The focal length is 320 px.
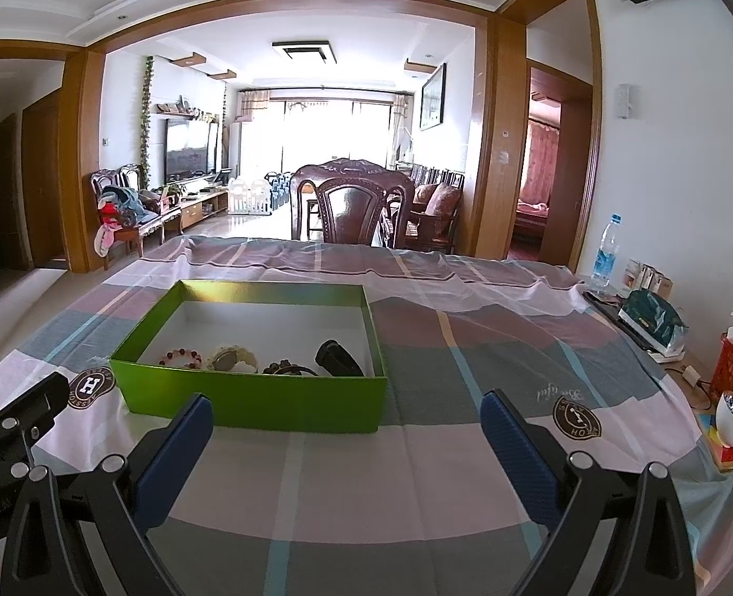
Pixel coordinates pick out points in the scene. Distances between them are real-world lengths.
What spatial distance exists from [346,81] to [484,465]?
19.611 feet

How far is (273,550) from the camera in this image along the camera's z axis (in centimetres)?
17.9

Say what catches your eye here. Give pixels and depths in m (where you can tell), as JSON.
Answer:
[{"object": "water bottle", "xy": [605, 250]}, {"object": "cream bracelet", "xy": [234, 358]}, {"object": "green open box", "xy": [255, 400], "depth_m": 0.271}, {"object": "wooden chair", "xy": [354, 208], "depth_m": 1.125}, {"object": "dark green pouch", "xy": [653, 324]}, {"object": "red bead bracelet", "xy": [181, 358]}]

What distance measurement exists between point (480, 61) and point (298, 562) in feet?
9.205

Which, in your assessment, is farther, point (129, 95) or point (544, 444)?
point (129, 95)

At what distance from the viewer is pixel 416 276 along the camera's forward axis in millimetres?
716

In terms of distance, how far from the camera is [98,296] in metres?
0.484

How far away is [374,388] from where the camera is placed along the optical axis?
0.278m

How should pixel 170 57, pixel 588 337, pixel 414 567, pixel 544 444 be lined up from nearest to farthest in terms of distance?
pixel 544 444 < pixel 414 567 < pixel 588 337 < pixel 170 57

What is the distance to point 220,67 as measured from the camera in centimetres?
354.7

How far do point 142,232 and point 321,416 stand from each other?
10.221ft

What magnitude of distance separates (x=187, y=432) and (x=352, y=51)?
470.4 cm

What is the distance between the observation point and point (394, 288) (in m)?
0.643

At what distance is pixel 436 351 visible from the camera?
0.454 metres

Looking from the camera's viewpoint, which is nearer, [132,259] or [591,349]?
[591,349]

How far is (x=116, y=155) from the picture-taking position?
2497mm

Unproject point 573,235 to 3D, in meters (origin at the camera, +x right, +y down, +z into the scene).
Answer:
(2.040, -0.611, 2.648)

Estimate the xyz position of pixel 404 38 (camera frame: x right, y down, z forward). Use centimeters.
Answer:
(49.4, -300.3, 282.3)
